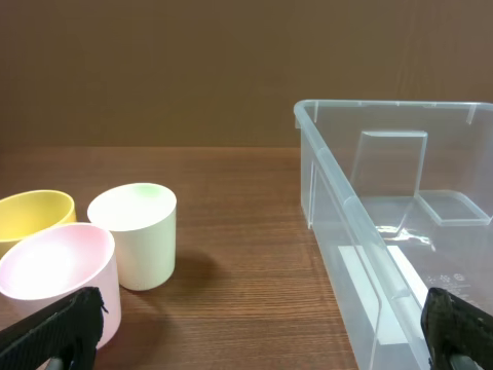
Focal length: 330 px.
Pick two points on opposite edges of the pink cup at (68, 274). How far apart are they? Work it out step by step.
Physical span ≈ 8.4 cm
Edge pixels: (9, 250), (119, 296)
Span in the image = √((119 − 9)² + (296 − 250)²) = 119 px
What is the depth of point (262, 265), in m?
0.355
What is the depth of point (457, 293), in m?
0.326
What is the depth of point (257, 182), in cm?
51.2
